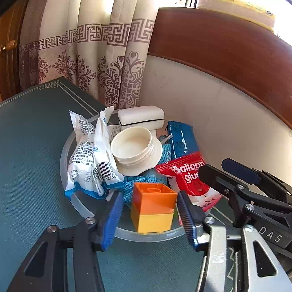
depth at the orange-and-yellow block @ x=153, y=206: 10.5 centimeters
the red balloon-glue packet @ x=186, y=177 z distance from camera: 13.7 centimeters
farther object (the white printed pouch @ x=89, y=157 | the white case @ x=140, y=116): the white case
